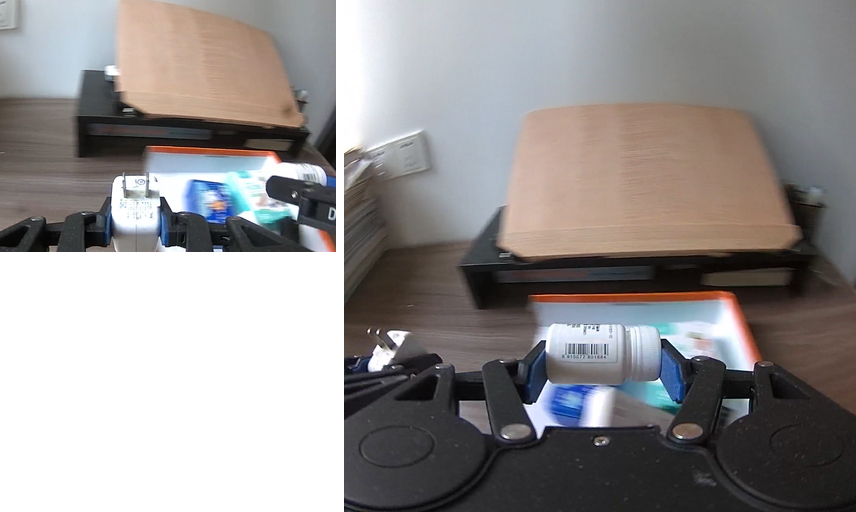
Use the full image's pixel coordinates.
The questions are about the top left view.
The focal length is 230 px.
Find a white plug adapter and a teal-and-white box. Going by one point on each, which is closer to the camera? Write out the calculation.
White plug adapter: at (134, 214), depth ~ 11.4 cm
Teal-and-white box: at (256, 195), depth ~ 28.5 cm
Depths: 11.4 < 28.5
Closer: white plug adapter
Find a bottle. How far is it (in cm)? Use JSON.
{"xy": [296, 170], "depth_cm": 13.6}
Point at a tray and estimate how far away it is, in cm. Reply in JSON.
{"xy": [210, 152], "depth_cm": 33.1}
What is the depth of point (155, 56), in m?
0.350
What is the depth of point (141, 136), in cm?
40.9
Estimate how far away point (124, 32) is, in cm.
35.3
